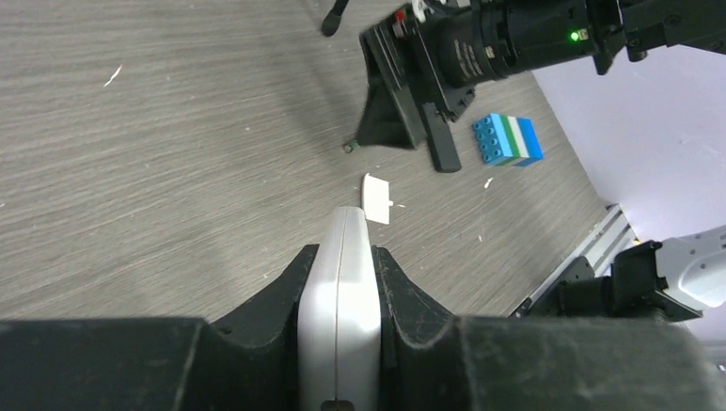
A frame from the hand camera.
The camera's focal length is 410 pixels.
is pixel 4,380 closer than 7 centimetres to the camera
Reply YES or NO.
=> YES
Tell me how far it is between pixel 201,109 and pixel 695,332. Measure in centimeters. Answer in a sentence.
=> The distance of pixel 201,109 from pixel 695,332 is about 87.4 centimetres.
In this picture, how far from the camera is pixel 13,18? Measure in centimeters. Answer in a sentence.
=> In this image, the depth of pixel 13,18 is roughly 29.0 centimetres.
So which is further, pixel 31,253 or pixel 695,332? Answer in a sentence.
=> In this photo, of pixel 31,253 and pixel 695,332, the more distant one is pixel 695,332.
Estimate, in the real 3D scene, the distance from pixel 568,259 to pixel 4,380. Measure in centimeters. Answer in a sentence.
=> Measured point to point, pixel 568,259 and pixel 4,380 are 67.0 centimetres apart.
